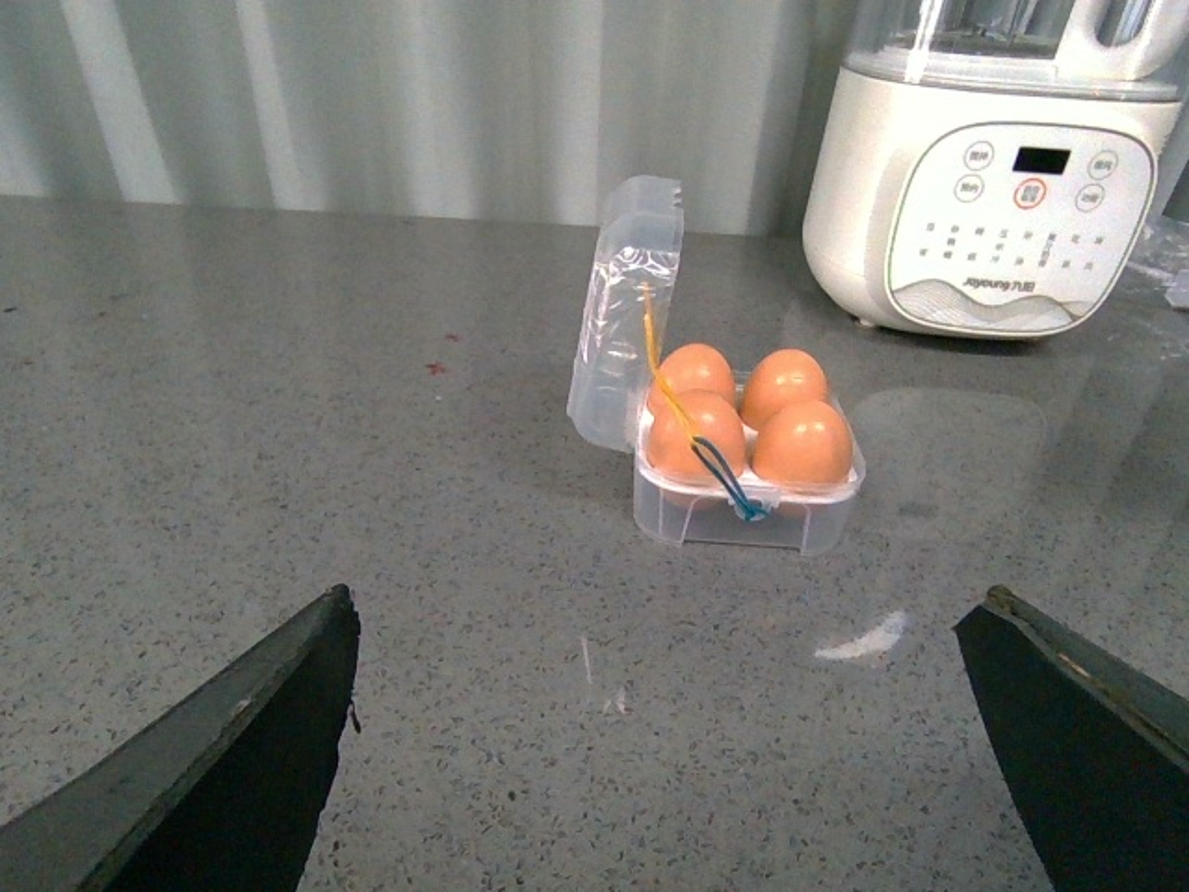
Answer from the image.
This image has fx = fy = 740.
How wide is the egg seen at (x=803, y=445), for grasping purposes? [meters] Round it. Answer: 0.04 m
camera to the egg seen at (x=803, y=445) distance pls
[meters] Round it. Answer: 0.31 m
